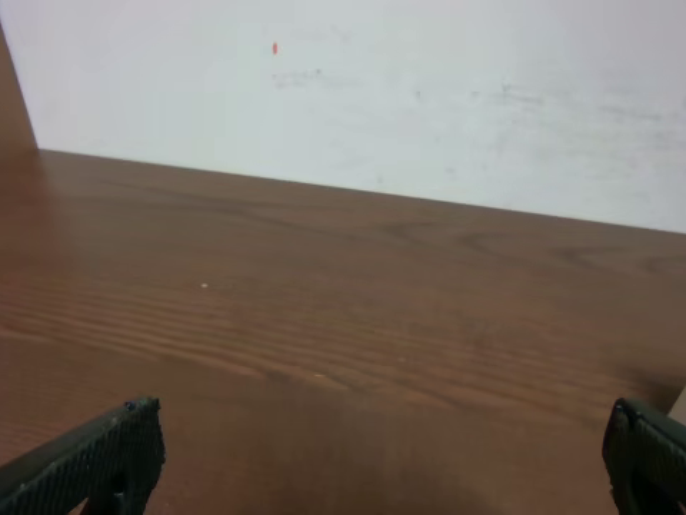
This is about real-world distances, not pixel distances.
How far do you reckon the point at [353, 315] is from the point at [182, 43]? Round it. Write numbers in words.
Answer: Forty centimetres.
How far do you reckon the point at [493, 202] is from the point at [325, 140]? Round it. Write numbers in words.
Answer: Twenty-three centimetres.
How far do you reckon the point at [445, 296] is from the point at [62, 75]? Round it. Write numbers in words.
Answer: Fifty-seven centimetres.
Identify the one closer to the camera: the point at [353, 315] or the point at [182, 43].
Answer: The point at [353, 315].
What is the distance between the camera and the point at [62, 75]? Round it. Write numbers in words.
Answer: Sixty-two centimetres.
